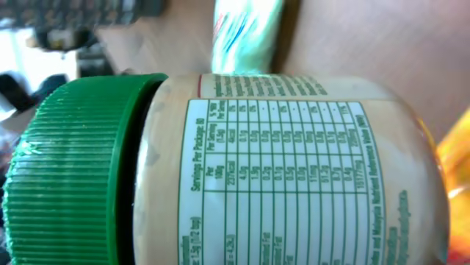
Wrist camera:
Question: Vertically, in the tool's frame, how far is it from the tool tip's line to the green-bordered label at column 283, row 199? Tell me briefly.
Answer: Around 3.8 centimetres up, I think.

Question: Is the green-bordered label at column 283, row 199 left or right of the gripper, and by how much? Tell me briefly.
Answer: Maybe 1.1 centimetres right.

